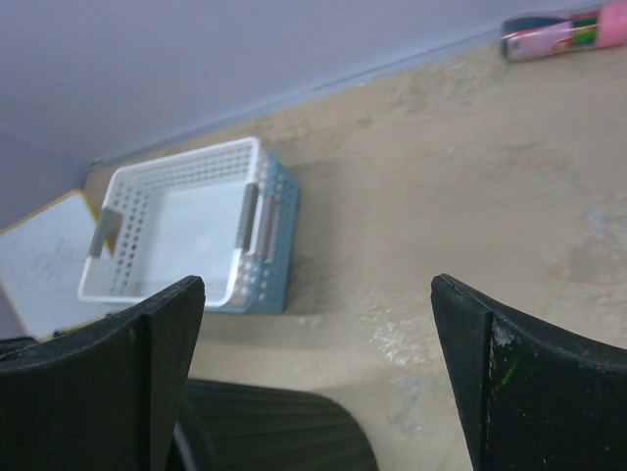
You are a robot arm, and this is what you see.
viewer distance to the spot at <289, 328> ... 0.503 m.
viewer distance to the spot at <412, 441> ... 0.391 m.
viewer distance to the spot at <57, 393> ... 0.067 m.
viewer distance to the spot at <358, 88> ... 0.574 m.
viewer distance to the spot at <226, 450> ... 0.217 m.
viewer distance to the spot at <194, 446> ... 0.196 m.
